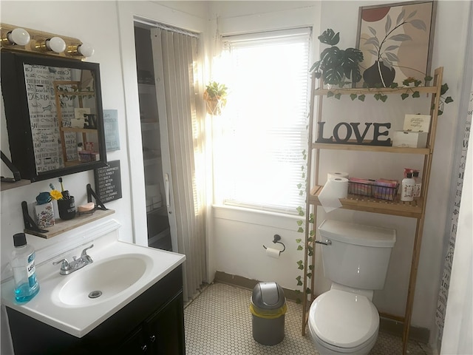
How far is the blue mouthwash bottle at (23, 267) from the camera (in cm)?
136.2
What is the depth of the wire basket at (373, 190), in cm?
208.4
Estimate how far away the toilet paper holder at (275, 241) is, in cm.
267.6
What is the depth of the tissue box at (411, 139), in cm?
190.9
